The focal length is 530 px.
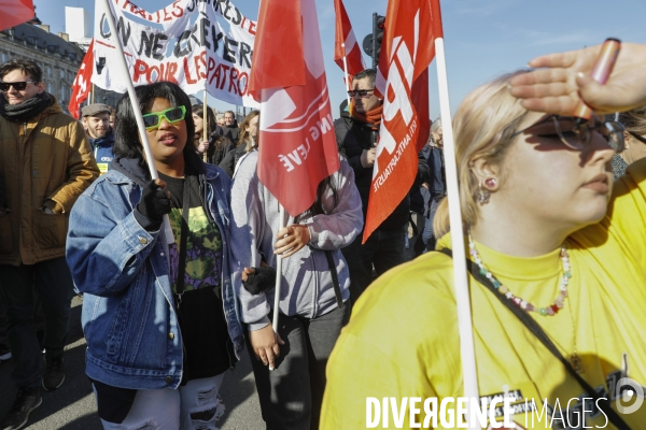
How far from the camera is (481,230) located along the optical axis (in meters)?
1.45

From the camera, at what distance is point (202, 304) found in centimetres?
237

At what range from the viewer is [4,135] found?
3.67 metres

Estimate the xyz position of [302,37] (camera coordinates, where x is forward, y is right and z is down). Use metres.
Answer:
(2.49, -0.10, -0.83)

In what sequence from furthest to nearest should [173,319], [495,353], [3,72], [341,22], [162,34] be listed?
[162,34] > [341,22] > [3,72] > [173,319] > [495,353]

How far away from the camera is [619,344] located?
53.0 inches

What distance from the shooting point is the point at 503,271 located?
1376mm

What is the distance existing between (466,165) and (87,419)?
3.06 metres

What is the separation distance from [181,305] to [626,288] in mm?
1695

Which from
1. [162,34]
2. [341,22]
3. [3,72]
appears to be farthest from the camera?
[162,34]

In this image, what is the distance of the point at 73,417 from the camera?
3428 mm

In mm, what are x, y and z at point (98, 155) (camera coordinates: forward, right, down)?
(5746, -2419, -644)

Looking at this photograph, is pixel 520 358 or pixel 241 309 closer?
pixel 520 358

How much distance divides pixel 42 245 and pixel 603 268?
11.5 ft

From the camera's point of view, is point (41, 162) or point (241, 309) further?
point (41, 162)

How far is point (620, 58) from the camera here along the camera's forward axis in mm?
1336

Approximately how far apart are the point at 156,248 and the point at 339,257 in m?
0.91

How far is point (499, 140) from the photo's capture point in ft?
4.48

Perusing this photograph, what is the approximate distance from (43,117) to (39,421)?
2.04 m

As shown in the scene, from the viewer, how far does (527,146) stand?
1329 millimetres

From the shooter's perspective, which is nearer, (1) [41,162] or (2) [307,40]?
(2) [307,40]

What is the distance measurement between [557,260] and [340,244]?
126 cm

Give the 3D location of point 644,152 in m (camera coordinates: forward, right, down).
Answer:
(2.91, 1.75, -0.34)
